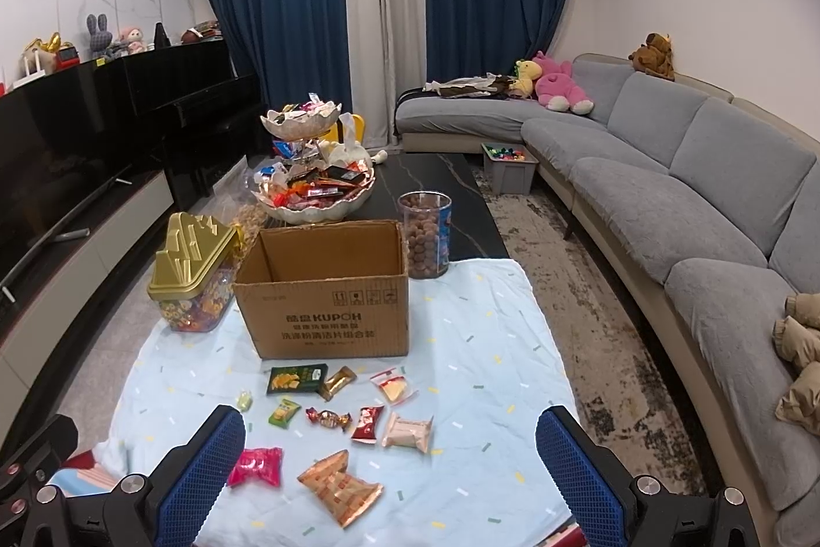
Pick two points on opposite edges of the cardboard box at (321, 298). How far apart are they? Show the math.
Physical span ≈ 20.7 cm
Opposite edges: (319, 225), (323, 358)
Span in pixels = √((323 - 319)² + (358 - 225)²) = 133 px
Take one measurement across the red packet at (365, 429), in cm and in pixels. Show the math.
Physical span ≈ 4.8 cm
Opposite edges: (362, 443), (371, 406)
Span in pixels = √((371 - 362)² + (443 - 406)²) = 38 px
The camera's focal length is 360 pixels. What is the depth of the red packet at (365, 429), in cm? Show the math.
Depth = focal length · physical span / span in pixels = 360 · 4.8 / 38 = 45.5 cm
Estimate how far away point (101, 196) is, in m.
1.375
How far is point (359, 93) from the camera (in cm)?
238.9
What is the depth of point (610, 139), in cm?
150.2
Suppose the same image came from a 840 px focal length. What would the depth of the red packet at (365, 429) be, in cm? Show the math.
Depth = focal length · physical span / span in pixels = 840 · 4.8 / 38 = 106.1 cm
